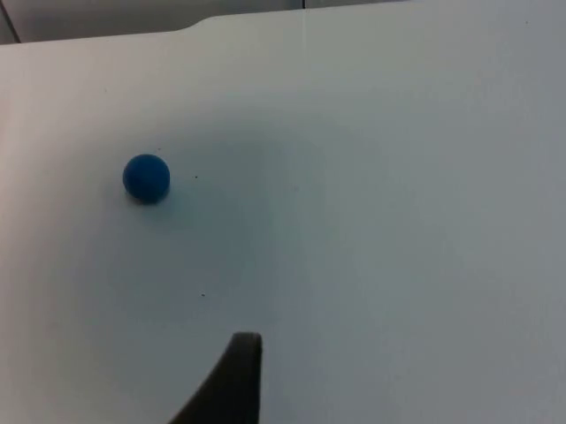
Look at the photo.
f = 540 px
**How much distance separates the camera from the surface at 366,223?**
49.0 centimetres

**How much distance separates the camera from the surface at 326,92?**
61.4 centimetres

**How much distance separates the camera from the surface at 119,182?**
53.3 centimetres

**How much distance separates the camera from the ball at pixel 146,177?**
48.5 centimetres

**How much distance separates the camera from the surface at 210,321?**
43.0 centimetres

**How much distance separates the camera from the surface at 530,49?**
65.3 centimetres

